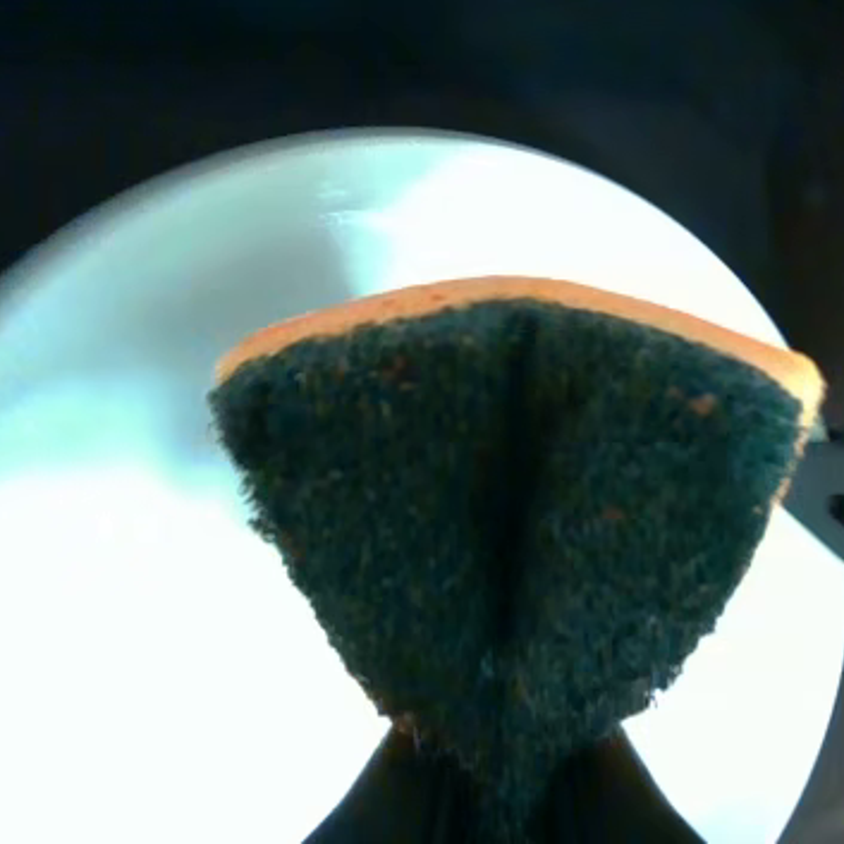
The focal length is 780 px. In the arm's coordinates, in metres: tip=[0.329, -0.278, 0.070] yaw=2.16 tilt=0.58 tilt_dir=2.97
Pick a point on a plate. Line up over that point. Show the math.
Plate: at (46, 584)
Going straight down, the gripper lands at: (359, 565)
Offset right in the image ~ -0.056 m
Offset up in the image ~ 0.001 m
Image right, in the arm's axes = (cos(yaw), sin(yaw)) = (cos(2.16), sin(2.16)) = (-0.556, 0.831)
Image up, in the arm's axes = (-sin(yaw), cos(yaw)) = (-0.831, -0.556)
Move = offset right * image right + offset up * image up = -0.056 * (-0.556, 0.831) + 0.001 * (-0.831, -0.556) = (0.030, -0.047) m
New position = tip + move = (0.329, -0.278) + (0.030, -0.047) = (0.359, -0.325) m
Length of the move = sqrt(0.030**2 + (-0.047)**2) = 0.056 m
Lined up before the move (within 0.02 m)? 0.056 >= 0.02, so no
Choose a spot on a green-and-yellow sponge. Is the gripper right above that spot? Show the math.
Green-and-yellow sponge: at (510, 522)
Going straight down, the gripper lands at: (359, 565)
Offset right in the image ~ -0.009 m, ignoring height (the point only appears right of the landing spot because of the viewpoint)
Offset up in the image ~ 0.026 m
Image right, in the arm's axes = (cos(yaw), sin(yaw)) = (cos(2.16), sin(2.16)) = (-0.556, 0.831)
Image up, in the arm's axes = (-sin(yaw), cos(yaw)) = (-0.831, -0.556)
Move = offset right * image right + offset up * image up = -0.009 * (-0.556, 0.831) + 0.026 * (-0.831, -0.556) = (-0.017, -0.022) m
New position = tip + move = (0.329, -0.278) + (-0.017, -0.022) = (0.312, -0.300) m
Length of the move = sqrt((-0.017)**2 + (-0.022)**2) = 0.028 m
Lined up (within 0.02 m)? 0.028 >= 0.02, so no
